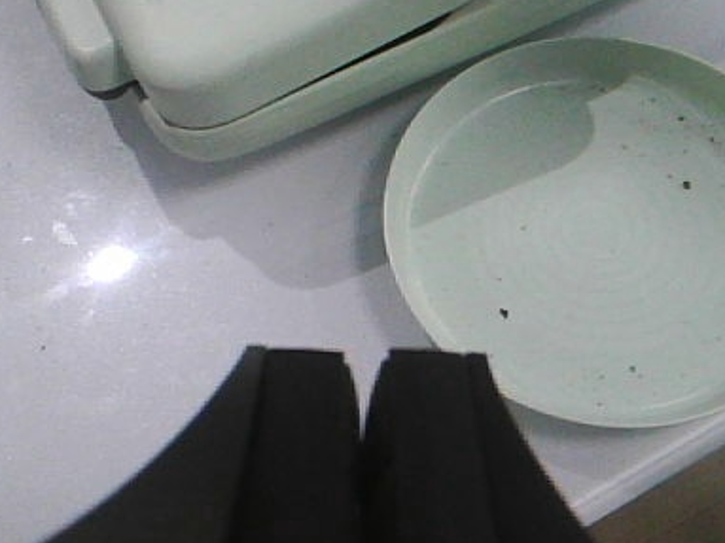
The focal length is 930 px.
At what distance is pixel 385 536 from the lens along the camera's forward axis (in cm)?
8.3

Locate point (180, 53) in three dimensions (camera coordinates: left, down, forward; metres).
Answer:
(0.069, -0.082, 0.347)

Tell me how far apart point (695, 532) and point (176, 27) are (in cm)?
94.6

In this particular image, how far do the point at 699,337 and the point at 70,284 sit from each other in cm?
26.7

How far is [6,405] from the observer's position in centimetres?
38.9

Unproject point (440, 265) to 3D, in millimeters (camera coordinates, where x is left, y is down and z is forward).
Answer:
(-33, -2, 398)

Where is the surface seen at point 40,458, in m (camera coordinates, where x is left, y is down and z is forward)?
(0.128, 0.074, 0.379)

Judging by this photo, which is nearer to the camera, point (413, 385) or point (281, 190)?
point (413, 385)

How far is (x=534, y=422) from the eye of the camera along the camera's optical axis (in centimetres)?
37.4

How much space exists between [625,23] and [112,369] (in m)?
0.291

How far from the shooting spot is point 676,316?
1.252ft

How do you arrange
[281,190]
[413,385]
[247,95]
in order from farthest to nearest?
[281,190]
[247,95]
[413,385]

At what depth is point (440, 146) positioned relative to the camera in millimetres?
419

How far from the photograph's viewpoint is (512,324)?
1.263 feet

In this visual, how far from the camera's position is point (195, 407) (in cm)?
38.6

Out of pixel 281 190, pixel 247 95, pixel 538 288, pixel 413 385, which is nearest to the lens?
pixel 413 385

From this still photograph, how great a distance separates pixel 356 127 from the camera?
1.431 ft

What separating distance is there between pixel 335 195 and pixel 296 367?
0.317 m

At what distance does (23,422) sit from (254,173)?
0.476 feet

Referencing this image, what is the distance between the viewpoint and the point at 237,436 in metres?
0.091

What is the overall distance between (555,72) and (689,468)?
0.183m

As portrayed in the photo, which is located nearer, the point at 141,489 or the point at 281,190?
the point at 141,489

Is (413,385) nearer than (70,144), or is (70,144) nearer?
(413,385)
